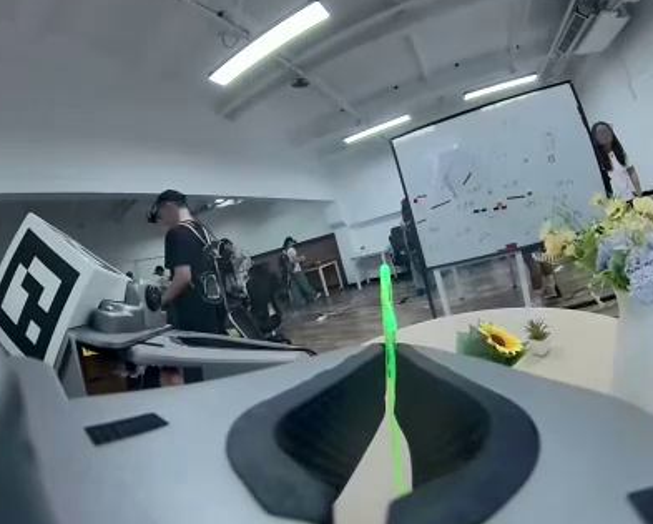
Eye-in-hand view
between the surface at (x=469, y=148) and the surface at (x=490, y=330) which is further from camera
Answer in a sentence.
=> The surface at (x=469, y=148) sits farther back.
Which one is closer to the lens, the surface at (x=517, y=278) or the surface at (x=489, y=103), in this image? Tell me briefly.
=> Closer: the surface at (x=489, y=103)
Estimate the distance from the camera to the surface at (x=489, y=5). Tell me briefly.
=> Around 1.57 m.
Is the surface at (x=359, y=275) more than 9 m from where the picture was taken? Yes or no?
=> No
